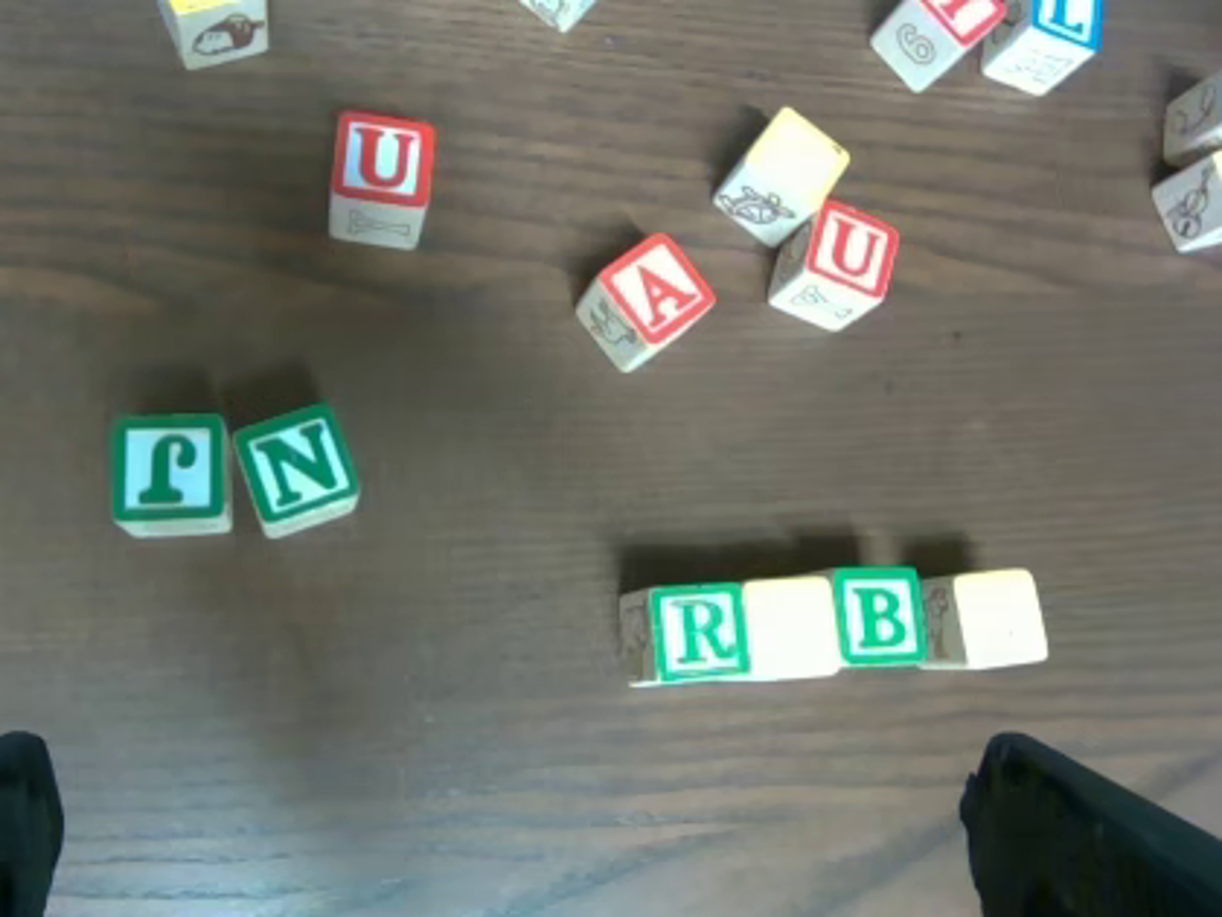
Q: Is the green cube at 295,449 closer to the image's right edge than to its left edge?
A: no
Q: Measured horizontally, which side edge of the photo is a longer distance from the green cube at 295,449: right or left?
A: right
